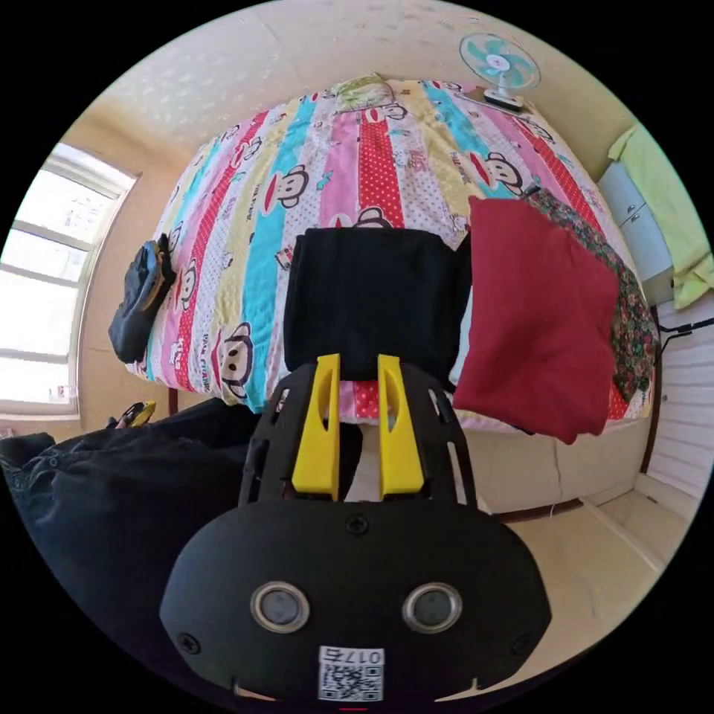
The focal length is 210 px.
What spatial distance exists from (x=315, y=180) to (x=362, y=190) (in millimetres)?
178

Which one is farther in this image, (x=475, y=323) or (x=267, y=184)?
(x=267, y=184)

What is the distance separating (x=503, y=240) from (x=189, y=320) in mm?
889

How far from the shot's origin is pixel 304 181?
20.03 inches

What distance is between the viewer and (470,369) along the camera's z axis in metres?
0.253

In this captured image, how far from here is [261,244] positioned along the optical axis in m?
0.526

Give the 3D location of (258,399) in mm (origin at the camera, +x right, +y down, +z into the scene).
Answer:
(-268, 96, 520)

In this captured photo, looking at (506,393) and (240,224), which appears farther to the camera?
(240,224)

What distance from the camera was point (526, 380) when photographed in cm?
22.7

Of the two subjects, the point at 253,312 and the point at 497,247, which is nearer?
the point at 497,247

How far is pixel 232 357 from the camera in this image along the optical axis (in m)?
0.518

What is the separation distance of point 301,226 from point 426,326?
444 mm

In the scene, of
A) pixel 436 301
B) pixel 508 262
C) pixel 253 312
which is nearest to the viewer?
pixel 508 262

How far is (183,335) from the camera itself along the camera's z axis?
593 millimetres

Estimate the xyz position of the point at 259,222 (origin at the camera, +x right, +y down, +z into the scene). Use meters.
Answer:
(-0.315, -0.453, 0.535)

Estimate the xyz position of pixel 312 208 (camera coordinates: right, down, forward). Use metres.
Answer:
(-0.133, -0.445, 0.495)

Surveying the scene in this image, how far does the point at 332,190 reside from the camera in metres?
0.486

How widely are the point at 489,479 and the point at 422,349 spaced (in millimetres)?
1094

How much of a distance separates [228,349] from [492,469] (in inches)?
53.63

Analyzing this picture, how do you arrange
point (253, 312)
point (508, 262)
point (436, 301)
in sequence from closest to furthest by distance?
1. point (508, 262)
2. point (436, 301)
3. point (253, 312)

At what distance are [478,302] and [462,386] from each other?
0.121 meters

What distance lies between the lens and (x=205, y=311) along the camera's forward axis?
565 millimetres

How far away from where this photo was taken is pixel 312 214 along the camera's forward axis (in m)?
0.493
